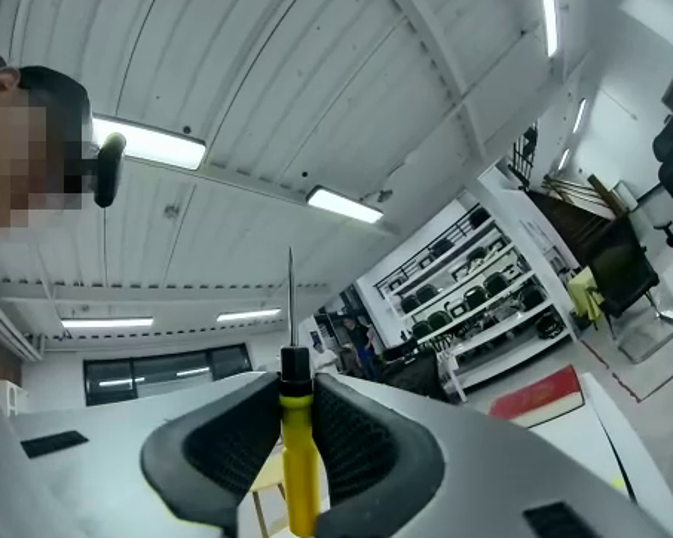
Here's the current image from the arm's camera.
I want to know how far pixel x=449, y=361 is from the camera. Measure in meters. Number only. Answer: 2.98
Estimate depth: pixel x=483, y=376. Measure in meters. Number only. Answer: 2.77
Say the depth of pixel x=262, y=290. Measure in meters. Number only. Answer: 3.85
How far is pixel x=260, y=222 from where the picture was taken? Measure in meters. Number only. Answer: 2.45
Which of these is closer to the viewer: pixel x=309, y=248 or pixel x=222, y=332? Answer: pixel x=309, y=248
Distance, pixel x=260, y=222 to pixel x=222, y=332? Measure in meters. Number only. Answer: 3.75
